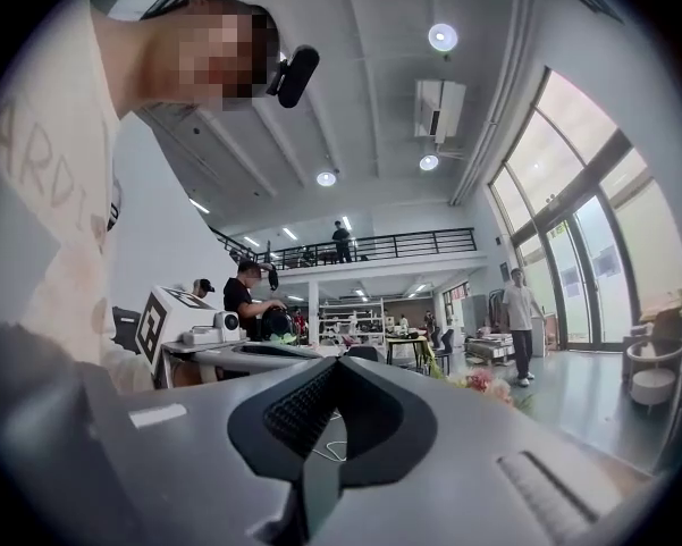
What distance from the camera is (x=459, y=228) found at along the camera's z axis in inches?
181.53

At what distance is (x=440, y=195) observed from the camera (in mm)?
4898

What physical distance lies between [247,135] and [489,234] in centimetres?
726.7

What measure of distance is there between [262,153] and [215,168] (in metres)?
1.82

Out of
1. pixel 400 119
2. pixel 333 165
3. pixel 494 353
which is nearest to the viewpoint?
pixel 494 353

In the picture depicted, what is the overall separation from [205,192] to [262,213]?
252.6cm

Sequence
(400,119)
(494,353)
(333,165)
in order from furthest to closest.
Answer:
(333,165)
(400,119)
(494,353)

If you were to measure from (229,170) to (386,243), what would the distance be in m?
5.84

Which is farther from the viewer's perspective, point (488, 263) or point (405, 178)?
point (405, 178)

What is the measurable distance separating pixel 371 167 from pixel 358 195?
1.06 meters

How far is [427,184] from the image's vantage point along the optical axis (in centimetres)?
508.3

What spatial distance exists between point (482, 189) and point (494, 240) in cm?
146.8

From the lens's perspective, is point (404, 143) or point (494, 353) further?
point (404, 143)

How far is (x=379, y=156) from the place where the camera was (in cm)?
460.0

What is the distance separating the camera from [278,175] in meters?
5.41

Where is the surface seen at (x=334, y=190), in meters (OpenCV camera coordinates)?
(-0.249, -3.008, 5.876)

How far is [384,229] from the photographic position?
214.15 inches

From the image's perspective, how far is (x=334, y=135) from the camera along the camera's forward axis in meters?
4.11

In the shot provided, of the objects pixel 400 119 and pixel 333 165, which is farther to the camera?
pixel 333 165

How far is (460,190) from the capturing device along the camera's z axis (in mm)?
4181

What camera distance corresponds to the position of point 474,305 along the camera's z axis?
4.18 m

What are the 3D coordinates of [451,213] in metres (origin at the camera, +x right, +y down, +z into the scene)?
(3.612, -1.947, 4.914)

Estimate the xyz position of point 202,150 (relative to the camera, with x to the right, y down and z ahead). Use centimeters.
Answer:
(-429.0, -380.6, 377.1)
